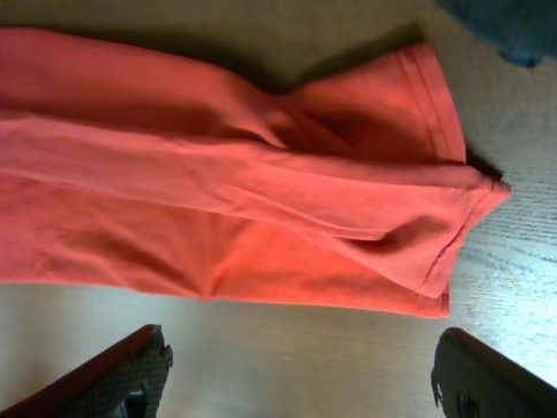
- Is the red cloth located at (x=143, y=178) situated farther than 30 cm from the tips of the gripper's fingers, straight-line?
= no
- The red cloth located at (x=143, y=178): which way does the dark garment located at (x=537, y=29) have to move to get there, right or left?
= left
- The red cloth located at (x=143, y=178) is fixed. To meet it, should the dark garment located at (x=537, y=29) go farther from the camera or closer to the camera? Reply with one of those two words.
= farther
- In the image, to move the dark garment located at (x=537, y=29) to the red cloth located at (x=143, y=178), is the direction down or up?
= down
